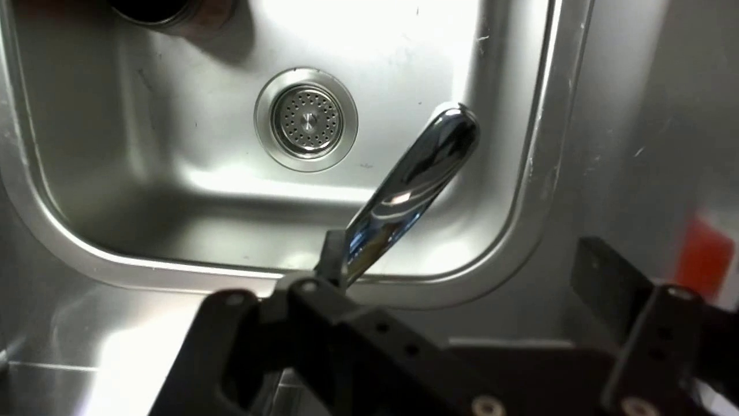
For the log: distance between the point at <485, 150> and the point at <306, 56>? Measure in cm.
23.0 centimeters
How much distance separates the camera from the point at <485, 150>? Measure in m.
0.471 meters
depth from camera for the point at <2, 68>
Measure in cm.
33.8 centimeters
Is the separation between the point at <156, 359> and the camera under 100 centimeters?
yes
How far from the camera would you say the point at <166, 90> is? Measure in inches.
19.3 inches
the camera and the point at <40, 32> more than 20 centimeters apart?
yes
